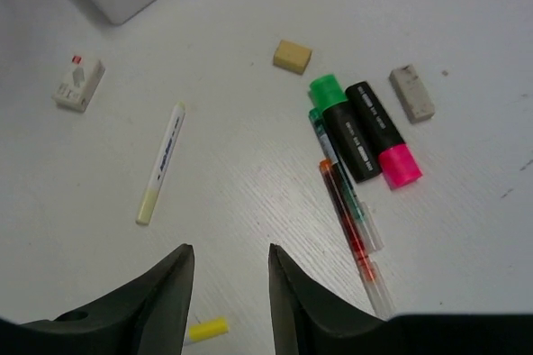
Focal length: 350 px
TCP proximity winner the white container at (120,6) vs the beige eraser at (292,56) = beige eraser
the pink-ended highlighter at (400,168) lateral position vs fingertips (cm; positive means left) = -13.8
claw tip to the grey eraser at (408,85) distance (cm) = 27.3
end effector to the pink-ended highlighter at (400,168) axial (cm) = 14.0
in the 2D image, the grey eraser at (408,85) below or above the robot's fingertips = above
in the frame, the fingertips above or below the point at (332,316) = above
